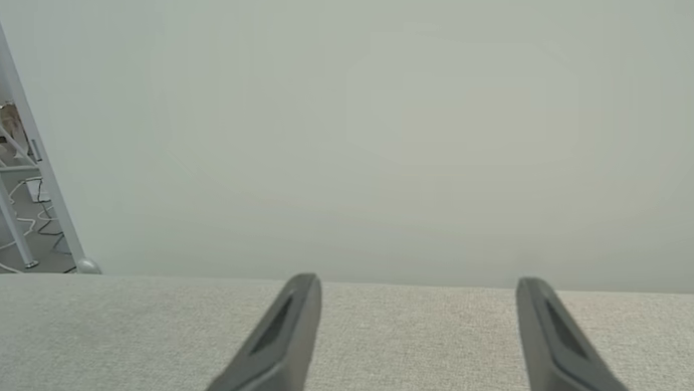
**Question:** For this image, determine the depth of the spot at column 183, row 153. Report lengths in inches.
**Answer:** 29.7

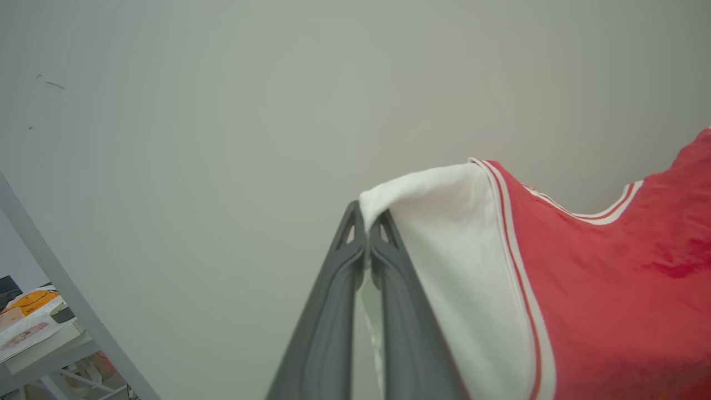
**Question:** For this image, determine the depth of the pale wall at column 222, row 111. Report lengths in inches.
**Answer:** 11.6

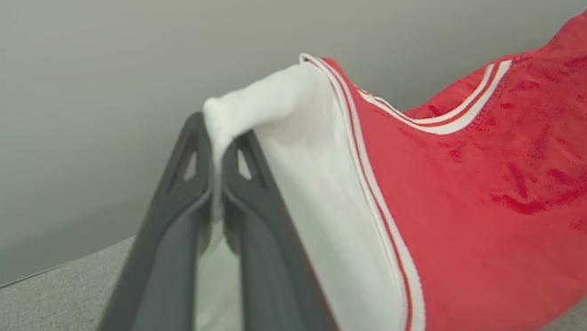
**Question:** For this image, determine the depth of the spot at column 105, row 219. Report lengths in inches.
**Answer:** 21.1

